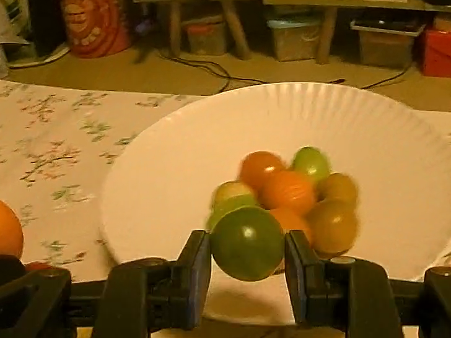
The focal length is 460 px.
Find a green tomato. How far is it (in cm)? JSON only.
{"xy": [248, 238], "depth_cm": 14.6}
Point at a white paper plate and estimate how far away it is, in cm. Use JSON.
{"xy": [158, 187], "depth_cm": 28.5}
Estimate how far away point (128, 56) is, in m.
1.443
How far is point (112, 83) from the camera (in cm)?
129.5
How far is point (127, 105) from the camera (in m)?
0.429
